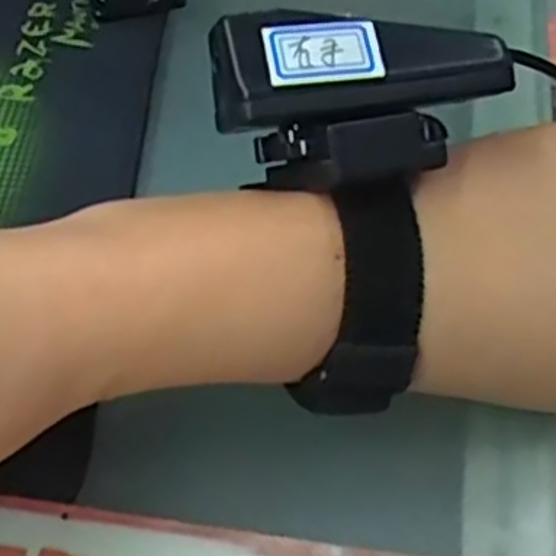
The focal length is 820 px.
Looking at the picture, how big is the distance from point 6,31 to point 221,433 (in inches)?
7.84

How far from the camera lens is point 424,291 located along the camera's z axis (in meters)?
0.200

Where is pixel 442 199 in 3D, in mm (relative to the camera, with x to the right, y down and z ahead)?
(41, -20, 208)

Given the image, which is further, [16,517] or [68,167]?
[68,167]

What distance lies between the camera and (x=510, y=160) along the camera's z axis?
0.721 feet

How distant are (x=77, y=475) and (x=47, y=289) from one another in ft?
0.250

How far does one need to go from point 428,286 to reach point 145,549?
99mm

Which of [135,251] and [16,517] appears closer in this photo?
[135,251]

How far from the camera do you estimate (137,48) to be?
1.081ft

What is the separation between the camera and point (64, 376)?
17.2 cm

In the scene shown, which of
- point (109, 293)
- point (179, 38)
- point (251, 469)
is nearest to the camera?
point (109, 293)

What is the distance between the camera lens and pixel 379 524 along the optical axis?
0.782 feet

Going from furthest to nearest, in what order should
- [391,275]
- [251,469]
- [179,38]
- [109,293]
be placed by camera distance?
[179,38] > [251,469] > [391,275] > [109,293]

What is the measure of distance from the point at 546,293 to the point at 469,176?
0.035 meters

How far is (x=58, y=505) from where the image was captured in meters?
0.219

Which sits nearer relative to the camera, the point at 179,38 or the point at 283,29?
the point at 283,29

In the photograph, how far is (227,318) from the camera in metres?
0.184

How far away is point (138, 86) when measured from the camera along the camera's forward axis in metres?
0.317

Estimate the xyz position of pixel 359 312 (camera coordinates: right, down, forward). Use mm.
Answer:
(19, 8, 197)

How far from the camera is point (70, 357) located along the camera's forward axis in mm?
171

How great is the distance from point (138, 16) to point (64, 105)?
0.193ft

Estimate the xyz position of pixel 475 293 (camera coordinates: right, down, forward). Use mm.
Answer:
(47, 4, 201)

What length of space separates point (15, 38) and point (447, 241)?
0.709 ft
